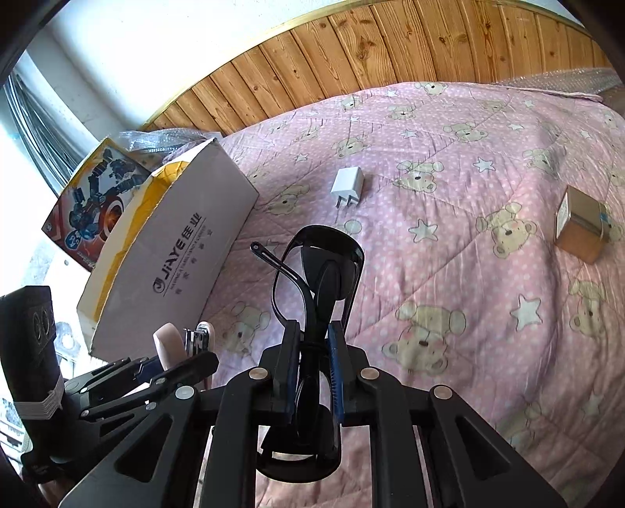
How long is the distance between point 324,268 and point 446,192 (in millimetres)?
179

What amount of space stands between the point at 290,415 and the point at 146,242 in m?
0.230

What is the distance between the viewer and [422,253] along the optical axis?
7.87 inches

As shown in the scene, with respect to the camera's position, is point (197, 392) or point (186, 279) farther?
point (186, 279)

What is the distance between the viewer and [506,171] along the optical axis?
19.5 cm

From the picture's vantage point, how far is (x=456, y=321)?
0.158 meters

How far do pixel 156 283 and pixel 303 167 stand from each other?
0.265 m

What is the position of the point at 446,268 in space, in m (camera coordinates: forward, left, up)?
(0.183, -0.115, -0.003)

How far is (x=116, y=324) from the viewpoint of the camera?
0.177 meters

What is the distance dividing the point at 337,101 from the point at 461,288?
48.0cm

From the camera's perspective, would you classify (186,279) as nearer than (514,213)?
No

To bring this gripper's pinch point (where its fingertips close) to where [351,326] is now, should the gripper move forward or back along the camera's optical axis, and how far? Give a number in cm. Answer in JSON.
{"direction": "forward", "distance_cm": 6.6}

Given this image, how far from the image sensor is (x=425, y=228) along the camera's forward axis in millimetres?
211

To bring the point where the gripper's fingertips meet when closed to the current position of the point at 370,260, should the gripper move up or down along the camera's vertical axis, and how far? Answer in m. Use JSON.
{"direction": "up", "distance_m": 0.041}

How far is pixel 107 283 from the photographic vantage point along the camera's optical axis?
0.319m

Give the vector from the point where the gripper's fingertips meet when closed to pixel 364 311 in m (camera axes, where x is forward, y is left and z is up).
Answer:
(0.068, -0.043, -0.003)

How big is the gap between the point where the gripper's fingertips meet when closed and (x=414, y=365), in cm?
8.9

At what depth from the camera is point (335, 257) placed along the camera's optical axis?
14.2cm

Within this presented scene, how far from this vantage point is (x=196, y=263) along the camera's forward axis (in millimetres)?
269

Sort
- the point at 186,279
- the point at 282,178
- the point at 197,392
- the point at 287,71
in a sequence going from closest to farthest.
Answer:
the point at 197,392, the point at 186,279, the point at 282,178, the point at 287,71

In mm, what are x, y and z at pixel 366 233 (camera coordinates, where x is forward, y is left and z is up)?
(238, -55, 32)

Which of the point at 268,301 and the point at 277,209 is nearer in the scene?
the point at 268,301

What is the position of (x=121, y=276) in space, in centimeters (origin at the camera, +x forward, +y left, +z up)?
(18.4, 19.0, -1.2)

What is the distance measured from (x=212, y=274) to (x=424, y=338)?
254mm

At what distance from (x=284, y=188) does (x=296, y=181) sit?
0.84 inches

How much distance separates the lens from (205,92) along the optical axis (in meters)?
0.522

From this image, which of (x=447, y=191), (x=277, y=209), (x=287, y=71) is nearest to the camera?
(x=447, y=191)
